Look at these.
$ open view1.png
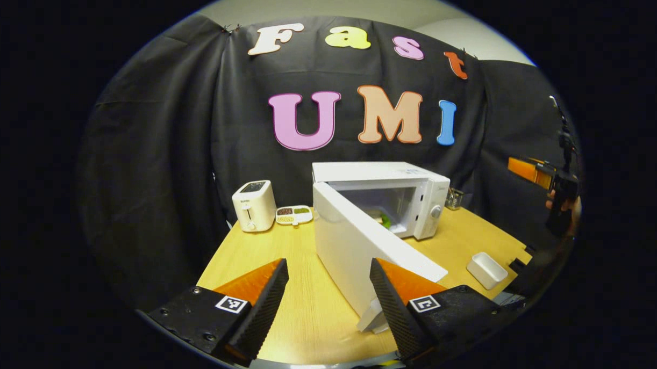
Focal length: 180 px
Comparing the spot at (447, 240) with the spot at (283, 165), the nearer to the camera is the spot at (447, 240).
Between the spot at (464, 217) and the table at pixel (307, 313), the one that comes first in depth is the table at pixel (307, 313).
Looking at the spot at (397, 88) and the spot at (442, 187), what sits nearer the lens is the spot at (442, 187).
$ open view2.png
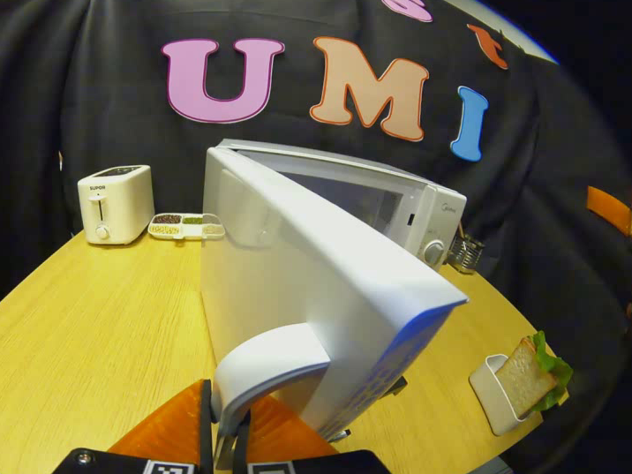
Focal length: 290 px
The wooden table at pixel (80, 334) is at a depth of 23.9 cm.
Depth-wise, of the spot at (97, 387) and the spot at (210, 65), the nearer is the spot at (97, 387).
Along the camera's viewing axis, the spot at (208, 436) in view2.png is 7.3 cm out.
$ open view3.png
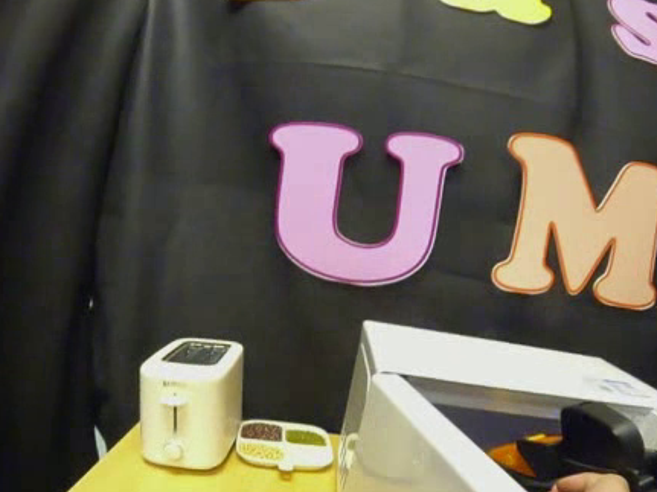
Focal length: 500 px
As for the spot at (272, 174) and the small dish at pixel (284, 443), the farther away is the spot at (272, 174).
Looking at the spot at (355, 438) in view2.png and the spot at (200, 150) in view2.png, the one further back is the spot at (200, 150) in view2.png.
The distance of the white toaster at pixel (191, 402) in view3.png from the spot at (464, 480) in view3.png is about 41.5 cm.
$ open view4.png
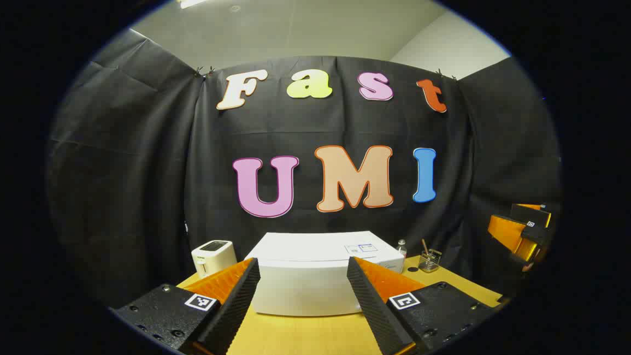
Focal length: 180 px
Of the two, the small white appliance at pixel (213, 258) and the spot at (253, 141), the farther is the spot at (253, 141).
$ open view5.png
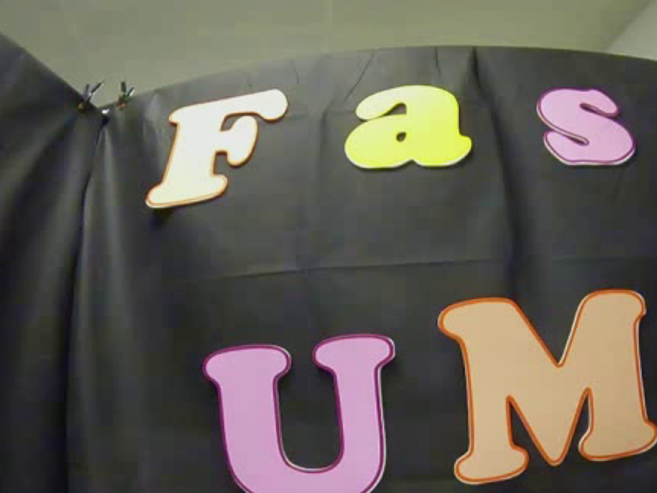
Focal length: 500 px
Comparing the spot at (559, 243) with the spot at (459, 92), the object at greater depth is the spot at (459, 92).
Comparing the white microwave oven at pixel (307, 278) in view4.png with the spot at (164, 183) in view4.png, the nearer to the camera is the white microwave oven at pixel (307, 278) in view4.png.
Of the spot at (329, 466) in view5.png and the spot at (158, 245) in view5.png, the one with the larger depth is the spot at (158, 245) in view5.png.
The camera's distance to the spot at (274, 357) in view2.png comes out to 9.2 cm.
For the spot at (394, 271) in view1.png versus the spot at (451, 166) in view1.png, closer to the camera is the spot at (394, 271) in view1.png.
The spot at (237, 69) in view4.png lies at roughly 78.7 cm from the camera.
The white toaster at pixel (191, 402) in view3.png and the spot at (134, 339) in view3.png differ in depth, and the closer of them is the white toaster at pixel (191, 402) in view3.png.
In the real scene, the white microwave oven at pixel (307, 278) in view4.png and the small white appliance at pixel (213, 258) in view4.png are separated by 38.3 cm, point to point.
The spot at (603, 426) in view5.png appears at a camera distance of 61.3 cm.
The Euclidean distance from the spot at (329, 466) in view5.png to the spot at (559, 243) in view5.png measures 55.7 cm.
